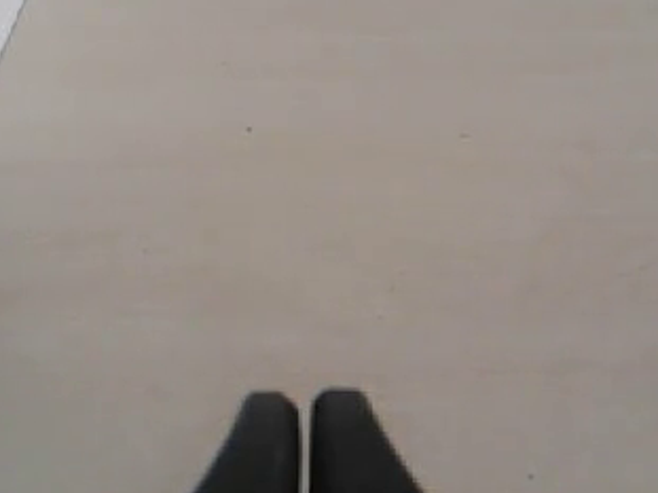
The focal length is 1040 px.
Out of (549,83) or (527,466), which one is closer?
(527,466)

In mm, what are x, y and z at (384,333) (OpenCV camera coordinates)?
(20, 32, 386)

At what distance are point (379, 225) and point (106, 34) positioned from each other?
8.86 inches

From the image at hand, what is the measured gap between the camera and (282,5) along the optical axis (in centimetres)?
60.2

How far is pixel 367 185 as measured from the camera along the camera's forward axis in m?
0.460

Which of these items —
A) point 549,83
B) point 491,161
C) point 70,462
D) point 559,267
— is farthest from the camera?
point 549,83

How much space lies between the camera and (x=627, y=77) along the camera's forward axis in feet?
1.768

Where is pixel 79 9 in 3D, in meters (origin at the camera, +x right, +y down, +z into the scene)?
(-0.144, -0.137, 0.594)

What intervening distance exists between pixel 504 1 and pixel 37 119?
0.281 m

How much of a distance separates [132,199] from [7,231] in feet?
0.174

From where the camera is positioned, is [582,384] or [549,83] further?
[549,83]

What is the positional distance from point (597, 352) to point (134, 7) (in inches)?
13.77

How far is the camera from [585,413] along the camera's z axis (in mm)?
357

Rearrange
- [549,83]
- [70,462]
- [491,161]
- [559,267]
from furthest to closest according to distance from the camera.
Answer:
[549,83], [491,161], [559,267], [70,462]

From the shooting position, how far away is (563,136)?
494 millimetres

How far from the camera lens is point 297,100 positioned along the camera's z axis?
0.518 meters

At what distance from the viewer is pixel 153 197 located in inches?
17.77

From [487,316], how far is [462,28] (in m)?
0.241

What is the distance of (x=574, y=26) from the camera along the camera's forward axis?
584 mm

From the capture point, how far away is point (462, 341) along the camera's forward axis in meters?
0.383

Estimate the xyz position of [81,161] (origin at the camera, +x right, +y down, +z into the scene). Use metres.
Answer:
(-0.113, -0.039, 0.473)

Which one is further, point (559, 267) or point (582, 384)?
point (559, 267)

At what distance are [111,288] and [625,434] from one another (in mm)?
195
